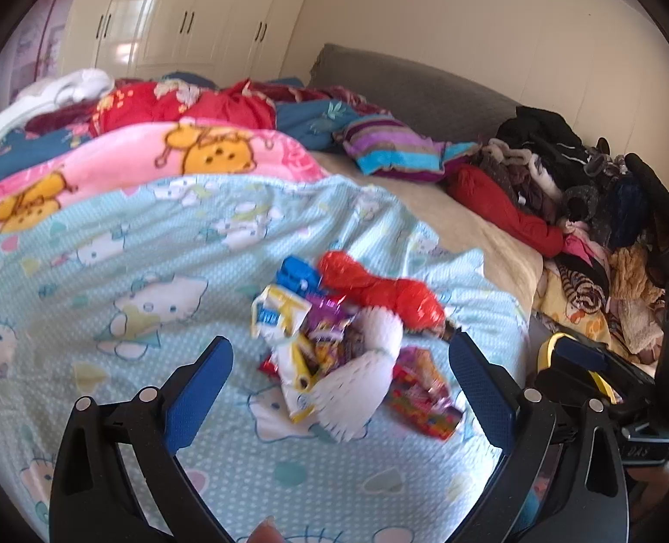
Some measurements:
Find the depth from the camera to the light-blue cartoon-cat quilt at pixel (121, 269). Approximately 23 cm.
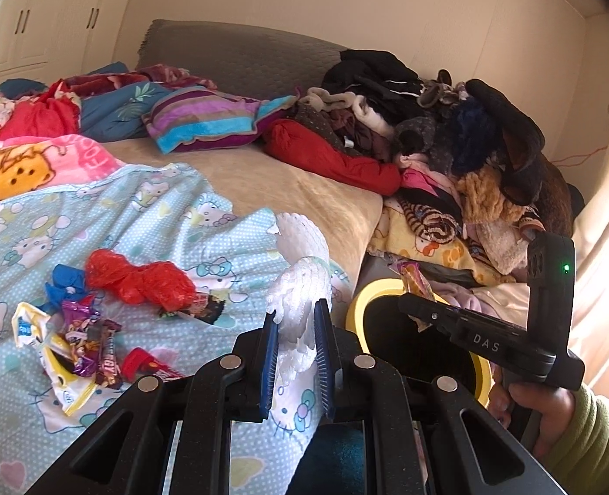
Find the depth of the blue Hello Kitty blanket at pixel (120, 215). Approximately 34 cm.
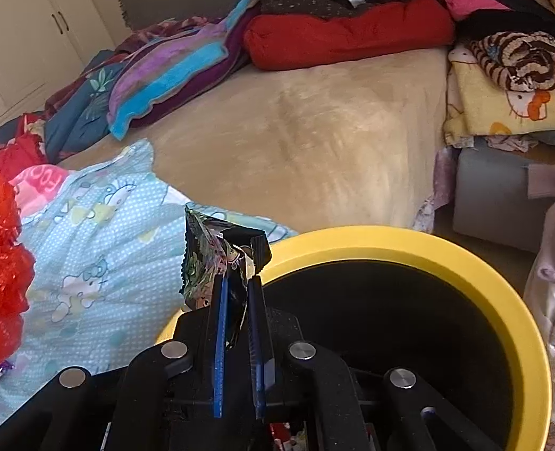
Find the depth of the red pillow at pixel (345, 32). Approximately 61 cm.
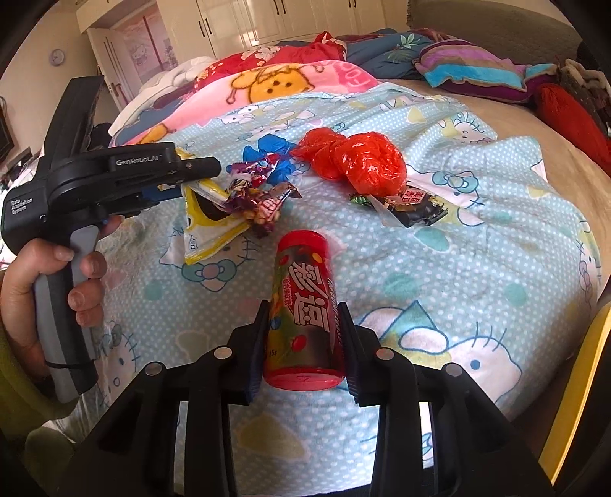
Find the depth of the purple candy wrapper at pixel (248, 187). Approximately 18 cm.
